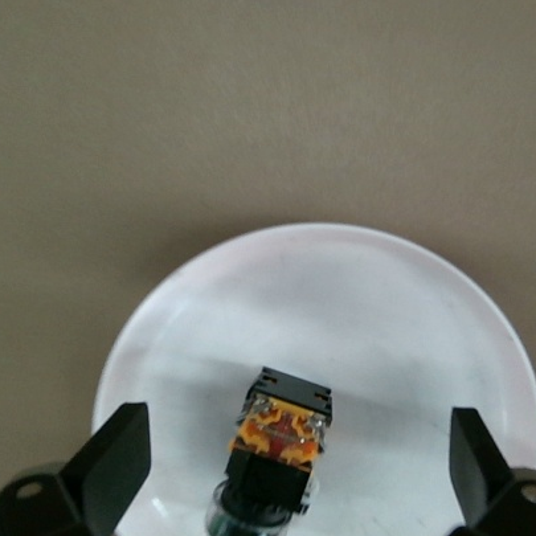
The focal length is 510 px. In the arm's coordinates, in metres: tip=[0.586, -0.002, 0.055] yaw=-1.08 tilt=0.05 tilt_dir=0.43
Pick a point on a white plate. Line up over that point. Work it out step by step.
White plate: at (351, 309)
Spot straight below the gripper: (311, 364)
Offset right in the image ≈ 0.017 m
Offset up in the image ≈ 0.024 m
Image right, in the arm's axes = (cos(yaw), sin(yaw)) = (cos(-1.08), sin(-1.08)) = (0.471, -0.882)
Image up, in the arm's axes = (-sin(yaw), cos(yaw)) = (0.882, 0.471)
Move = offset right × image right + offset up × image up = 0.017 × (0.471, -0.882) + 0.024 × (0.882, 0.471) = (0.029, -0.004) m
New position = tip + move = (0.586, -0.002) + (0.029, -0.004) = (0.615, -0.006) m
Length of the move = √(0.029² + (-0.004)²) = 0.029 m
Lined up to begin with (within 0.02 m)? 0.029 ≥ 0.02, so no
